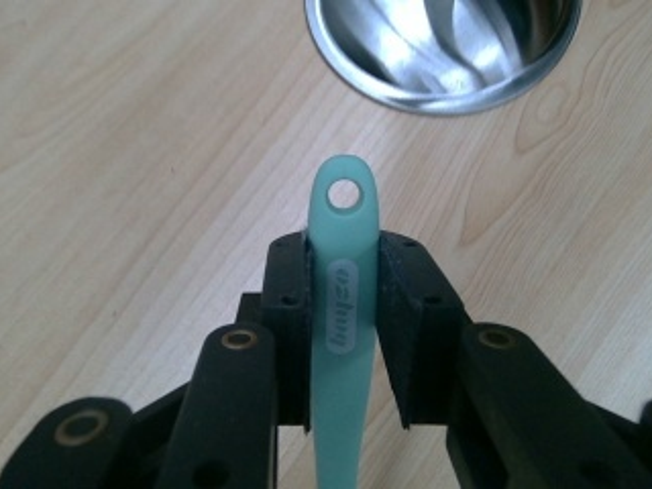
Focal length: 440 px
> What's the distance to the mint-green utensil handle near x=341, y=296 from the camera position? Tell me briefly.
Maybe 106 millimeters.
> Taking depth into account, what's the distance between the point at x=227, y=70 and the mint-green utensil handle near x=341, y=296? Tell me briefly.
Just about 185 millimeters.
> In this photo, does the point at x=461, y=263 lie less than 100 millimeters from the point the shot was taken from? True or false?
false
> I'd like the distance from the camera to the point at x=17, y=294. Tell me briefly.
Its depth is about 222 millimeters.
